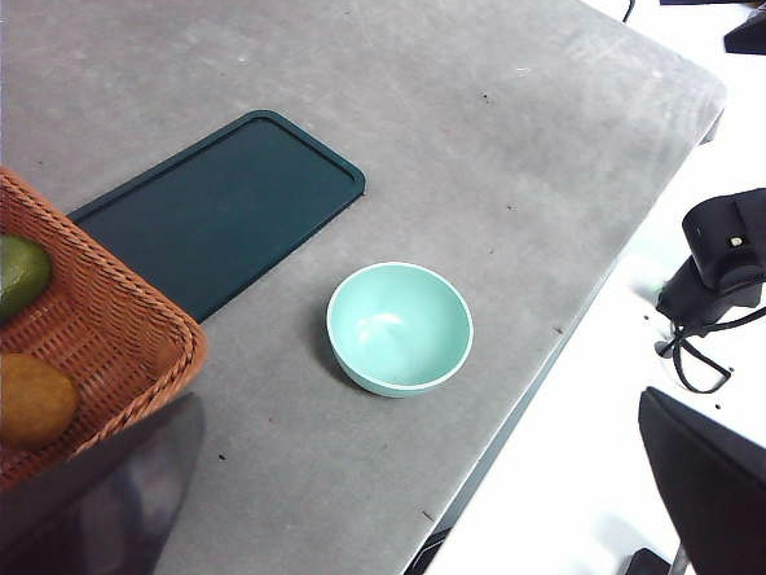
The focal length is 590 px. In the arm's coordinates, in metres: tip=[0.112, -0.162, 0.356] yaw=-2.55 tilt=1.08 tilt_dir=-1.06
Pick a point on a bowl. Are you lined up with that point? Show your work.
Bowl: at (401, 332)
Where the gripper would land, going straight down: below the image
Error right in the image ≈ 0.027 m
Error up in the image ≈ 0.242 m
Image right, in the arm's axes = (cos(yaw), sin(yaw)) = (cos(-2.55), sin(-2.55)) = (-0.830, -0.558)
Image up, in the arm's axes = (-sin(yaw), cos(yaw)) = (0.558, -0.830)
Move = error right · image right + error up · image up = 0.027 · (-0.830, -0.558) + 0.242 · (0.558, -0.830) = (0.113, -0.216) m
Goal = tip + move = (0.112, -0.162) + (0.113, -0.216) = (0.225, -0.378) m
Length of the move = √(0.113² + (-0.216)²) = 0.244 m
Lined up (within 0.02 m)? 0.244 ≥ 0.02, so no
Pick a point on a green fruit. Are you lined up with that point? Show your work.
Green fruit: at (23, 260)
Where the gripper would land, going straight down: below the image
Error right in the image ≈ -0.262 m
Error up in the image ≈ 0.231 m
Image right, in the arm's axes = (cos(yaw), sin(yaw)) = (cos(-2.55), sin(-2.55)) = (-0.830, -0.558)
Image up, in the arm's axes = (-sin(yaw), cos(yaw)) = (0.558, -0.830)
Move = error right · image right + error up · image up = -0.262 · (-0.830, -0.558) + 0.231 · (0.558, -0.830) = (0.346, -0.046) m
Goal = tip + move = (0.112, -0.162) + (0.346, -0.046) = (0.458, -0.208) m
Length of the move = √(0.346² + (-0.046)²) = 0.349 m
Lined up (within 0.02 m)? 0.349 ≥ 0.02, so no
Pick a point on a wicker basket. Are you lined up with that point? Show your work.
Wicker basket: at (127, 347)
Where the gripper would land, going straight down: below the image
Error right in the image ≈ -0.187 m
Error up in the image ≈ 0.195 m
Image right, in the arm's axes = (cos(yaw), sin(yaw)) = (cos(-2.55), sin(-2.55)) = (-0.830, -0.558)
Image up, in the arm's axes = (-sin(yaw), cos(yaw)) = (0.558, -0.830)
Move = error right · image right + error up · image up = -0.187 · (-0.830, -0.558) + 0.195 · (0.558, -0.830) = (0.264, -0.058) m
Goal = tip + move = (0.112, -0.162) + (0.264, -0.058) = (0.376, -0.220) m
Length of the move = √(0.264² + (-0.058)²) = 0.270 m
Lined up (within 0.02 m)? 0.270 ≥ 0.02, so no
